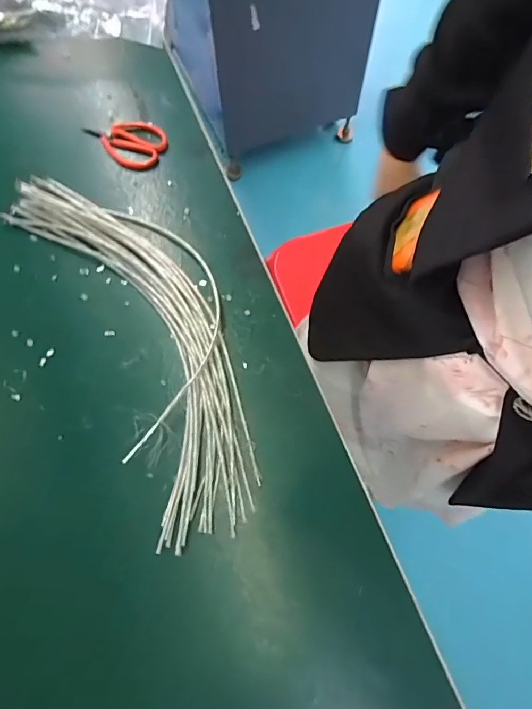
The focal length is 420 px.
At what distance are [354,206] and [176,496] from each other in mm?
1606

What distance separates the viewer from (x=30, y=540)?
51.2 centimetres

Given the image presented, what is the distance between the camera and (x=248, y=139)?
4.813ft

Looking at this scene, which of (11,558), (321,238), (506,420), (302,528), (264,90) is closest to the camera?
(506,420)

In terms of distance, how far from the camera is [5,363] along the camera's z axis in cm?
46.9

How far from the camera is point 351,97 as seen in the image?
1.487 metres

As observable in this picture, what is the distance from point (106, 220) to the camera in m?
0.522

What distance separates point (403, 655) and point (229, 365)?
0.377 m

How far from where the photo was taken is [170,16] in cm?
135.7

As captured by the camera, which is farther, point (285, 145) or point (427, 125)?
point (285, 145)

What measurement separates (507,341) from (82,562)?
0.508 m

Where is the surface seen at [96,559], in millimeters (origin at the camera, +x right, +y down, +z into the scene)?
(-199, 245, 508)

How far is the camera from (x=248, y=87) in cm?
131.2

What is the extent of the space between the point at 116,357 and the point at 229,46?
108.3cm

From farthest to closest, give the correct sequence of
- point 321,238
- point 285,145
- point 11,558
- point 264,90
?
point 285,145 → point 264,90 → point 321,238 → point 11,558

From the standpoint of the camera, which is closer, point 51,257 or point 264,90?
point 51,257

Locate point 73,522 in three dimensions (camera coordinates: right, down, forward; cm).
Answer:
(-24.0, 21.2, 54.0)

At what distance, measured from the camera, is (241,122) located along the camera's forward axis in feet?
4.582

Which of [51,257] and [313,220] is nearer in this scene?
[51,257]

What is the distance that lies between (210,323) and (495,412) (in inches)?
11.78

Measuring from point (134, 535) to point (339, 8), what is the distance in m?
1.418

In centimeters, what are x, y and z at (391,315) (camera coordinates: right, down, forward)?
(12.1, -3.6, 39.8)

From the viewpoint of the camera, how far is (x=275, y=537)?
0.551m
